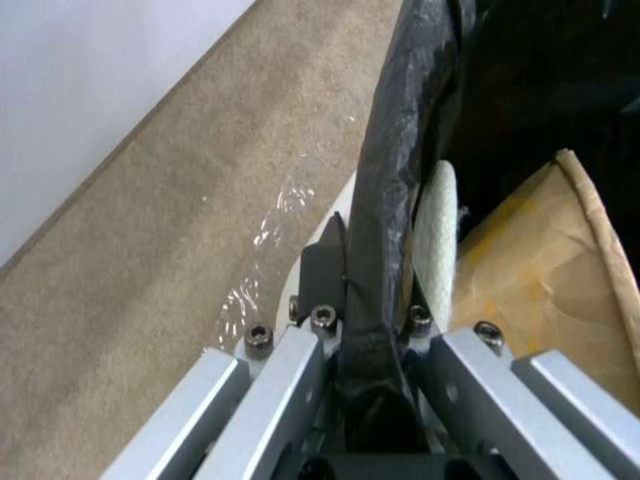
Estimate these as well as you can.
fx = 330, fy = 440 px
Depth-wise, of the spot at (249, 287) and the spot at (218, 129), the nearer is the spot at (249, 287).
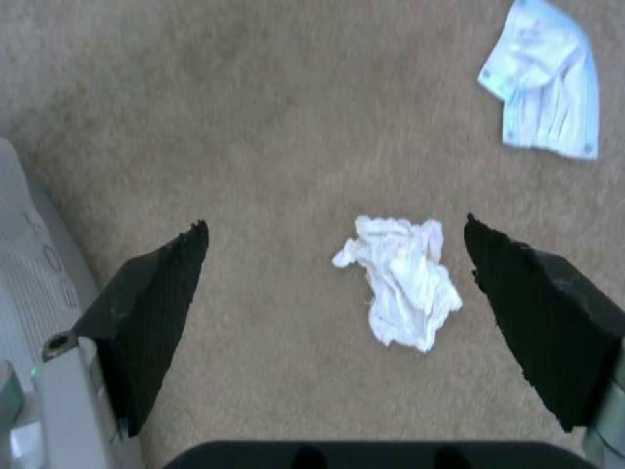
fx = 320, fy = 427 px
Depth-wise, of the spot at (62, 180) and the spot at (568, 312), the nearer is the spot at (568, 312).
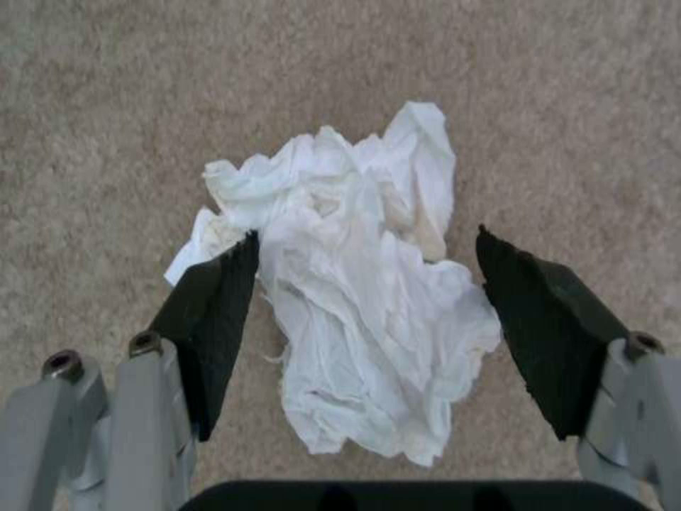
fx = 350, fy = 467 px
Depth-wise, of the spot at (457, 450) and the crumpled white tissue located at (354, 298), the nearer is the crumpled white tissue located at (354, 298).
